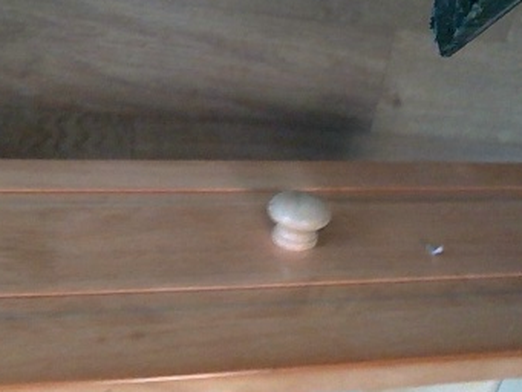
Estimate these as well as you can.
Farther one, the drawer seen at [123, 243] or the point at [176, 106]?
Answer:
point at [176, 106]
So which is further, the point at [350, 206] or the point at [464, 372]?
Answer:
point at [350, 206]
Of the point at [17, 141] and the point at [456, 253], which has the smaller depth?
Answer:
point at [456, 253]
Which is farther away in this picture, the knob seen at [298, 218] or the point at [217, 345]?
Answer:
knob seen at [298, 218]
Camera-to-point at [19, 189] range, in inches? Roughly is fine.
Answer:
10
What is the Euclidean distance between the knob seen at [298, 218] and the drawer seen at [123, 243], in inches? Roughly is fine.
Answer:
3
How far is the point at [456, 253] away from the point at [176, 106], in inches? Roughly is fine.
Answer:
15
